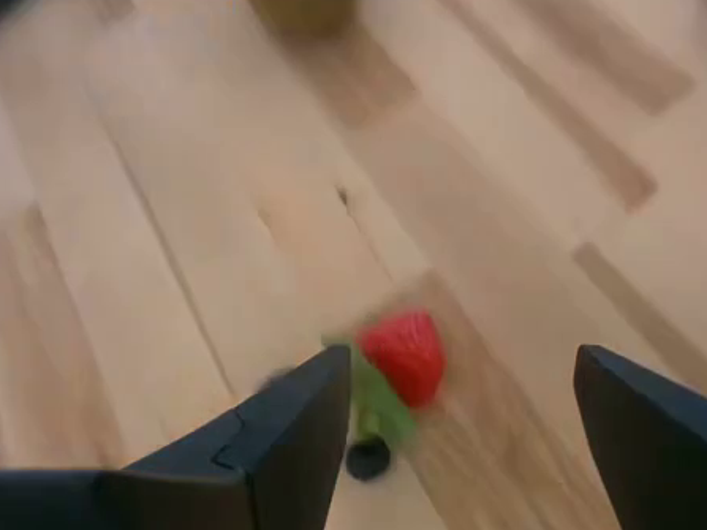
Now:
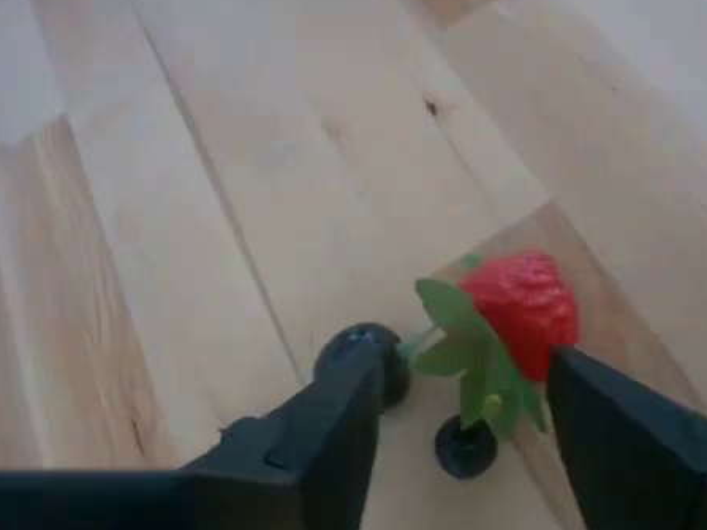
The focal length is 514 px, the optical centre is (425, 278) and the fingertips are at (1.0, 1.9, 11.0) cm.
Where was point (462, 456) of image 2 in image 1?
[363, 464]
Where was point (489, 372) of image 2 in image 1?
[378, 399]
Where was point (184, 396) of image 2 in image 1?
[143, 429]
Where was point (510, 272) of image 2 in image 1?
[392, 327]
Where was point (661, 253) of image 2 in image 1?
[511, 308]
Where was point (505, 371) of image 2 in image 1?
[390, 398]
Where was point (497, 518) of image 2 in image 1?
[393, 510]
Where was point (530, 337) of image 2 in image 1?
[407, 374]
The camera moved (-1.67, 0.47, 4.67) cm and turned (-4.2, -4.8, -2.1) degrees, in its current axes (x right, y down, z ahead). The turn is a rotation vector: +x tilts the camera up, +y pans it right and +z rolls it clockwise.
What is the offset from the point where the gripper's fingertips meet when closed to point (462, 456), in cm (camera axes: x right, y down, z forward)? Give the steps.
Match in image 1: (363, 464)
Lens distortion: small
Without the rotation = (363, 464) rotated by (4.2, 4.8, 2.1) degrees = (401, 420)
Disparity in x = 401 - 462 = -61 px
Pixels from centre = 401 - 425 = -24 px
Depth = (focal length * move right - pixels from centre * move ahead) / disparity = (514 * (-1.67) - (-24) * 4.67) / (-61) = (-858.38 - (-112.08)) / (-61) = -746.3 / (-61) = 12.2 cm
Right of the camera = (x - centre x) * depth / focal length = (462 - 425) * 12.2 / 514 = 0.9 cm
Down from the camera = (y - centre y) * depth / focal length = (456 - 278) * 12.2 / 514 = 4.2 cm
From the fingertips = (right, down, depth) - fingertips = (0.9, 4.2, 12.2) - (1.0, 1.9, 11.0) = (-0.1, 2.3, 1.2) cm
Would the fingertips close on that exact spot? no
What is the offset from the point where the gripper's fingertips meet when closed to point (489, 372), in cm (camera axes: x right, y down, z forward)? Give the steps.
Match in image 1: (378, 399)
Lens distortion: small
Without the rotation = (378, 399) rotated by (4.2, 4.8, 2.1) degrees = (418, 358)
Disparity in x = 418 - 489 = -71 px
Pixels from centre = 418 - 425 = -7 px
Depth = (focal length * move right - pixels from centre * move ahead) / disparity = (514 * (-1.67) - (-7) * 4.67) / (-71) = (-858.38 - (-32.69)) / (-71) = -825.69 / (-71) = 11.6 cm
Right of the camera = (x - centre x) * depth / focal length = (489 - 425) * 11.6 / 514 = 1.4 cm
Down from the camera = (y - centre y) * depth / focal length = (372 - 278) * 11.6 / 514 = 2.1 cm
From the fingertips = (right, down, depth) - fingertips = (1.4, 2.1, 11.6) - (1.0, 1.9, 11.0) = (0.4, 0.2, 0.6) cm
Would the fingertips close on that exact spot? maybe
